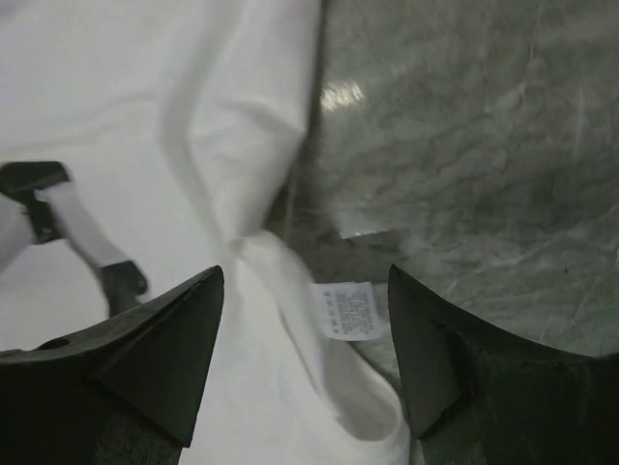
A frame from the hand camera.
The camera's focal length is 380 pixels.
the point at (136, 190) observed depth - 23.9 cm
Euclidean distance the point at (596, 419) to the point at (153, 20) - 23.7 cm
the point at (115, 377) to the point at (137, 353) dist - 0.9 cm
